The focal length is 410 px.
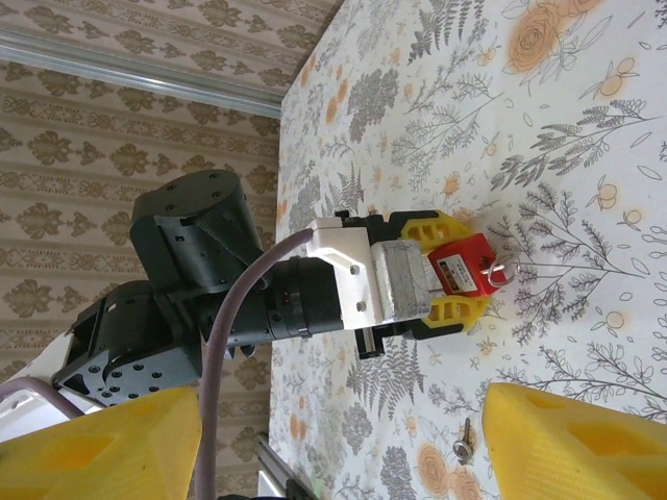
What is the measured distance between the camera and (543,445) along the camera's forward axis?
0.222 feet

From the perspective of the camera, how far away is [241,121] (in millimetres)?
927

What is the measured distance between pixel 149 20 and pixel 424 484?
0.815 meters

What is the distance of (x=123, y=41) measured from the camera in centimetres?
76.2

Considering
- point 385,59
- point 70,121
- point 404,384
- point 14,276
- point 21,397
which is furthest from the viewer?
point 70,121

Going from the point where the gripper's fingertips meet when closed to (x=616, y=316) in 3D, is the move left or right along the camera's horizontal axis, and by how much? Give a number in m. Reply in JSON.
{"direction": "right", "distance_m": 0.147}

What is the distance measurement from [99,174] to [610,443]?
0.903 m

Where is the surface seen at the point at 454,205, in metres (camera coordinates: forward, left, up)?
(0.338, -0.098, 0.037)

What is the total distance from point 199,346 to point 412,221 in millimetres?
167

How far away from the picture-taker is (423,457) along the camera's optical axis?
0.348 meters

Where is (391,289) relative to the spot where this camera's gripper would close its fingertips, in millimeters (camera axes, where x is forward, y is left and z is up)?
(110, -26, 16)

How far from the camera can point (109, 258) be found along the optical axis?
77.7 cm

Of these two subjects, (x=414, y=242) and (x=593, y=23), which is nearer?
(x=414, y=242)

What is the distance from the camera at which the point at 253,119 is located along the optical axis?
93.9 centimetres

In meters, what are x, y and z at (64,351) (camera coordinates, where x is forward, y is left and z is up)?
(0.280, 0.190, -0.071)

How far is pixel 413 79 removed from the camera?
411 mm

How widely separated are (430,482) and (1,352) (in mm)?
741

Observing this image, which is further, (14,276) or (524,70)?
(14,276)

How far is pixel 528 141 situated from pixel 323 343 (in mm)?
386

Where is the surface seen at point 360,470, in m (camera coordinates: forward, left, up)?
(0.446, -0.026, -0.244)

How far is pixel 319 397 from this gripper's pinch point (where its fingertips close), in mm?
504

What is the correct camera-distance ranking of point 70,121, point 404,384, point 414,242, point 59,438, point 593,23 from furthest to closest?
point 70,121, point 404,384, point 593,23, point 414,242, point 59,438

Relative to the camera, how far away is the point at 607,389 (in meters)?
0.214

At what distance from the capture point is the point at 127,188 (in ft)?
2.655

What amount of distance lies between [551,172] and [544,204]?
0.021 metres

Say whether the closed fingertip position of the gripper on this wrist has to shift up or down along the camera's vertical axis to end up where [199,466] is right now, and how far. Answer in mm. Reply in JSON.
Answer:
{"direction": "down", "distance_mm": 41}

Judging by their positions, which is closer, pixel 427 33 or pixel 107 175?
pixel 427 33
